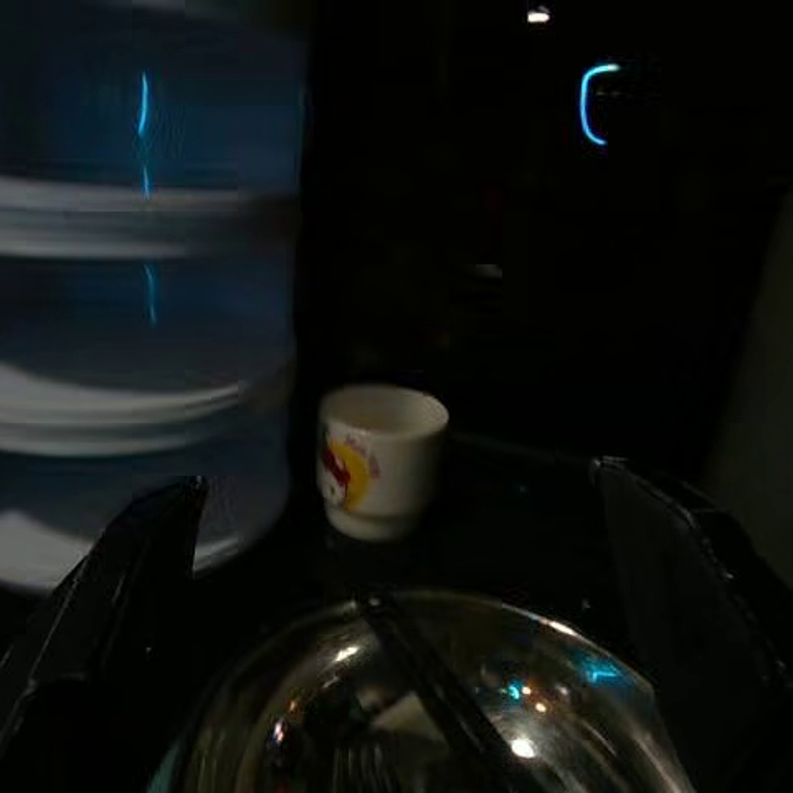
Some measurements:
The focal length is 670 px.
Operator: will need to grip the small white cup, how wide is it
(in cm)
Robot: 8.0 centimeters
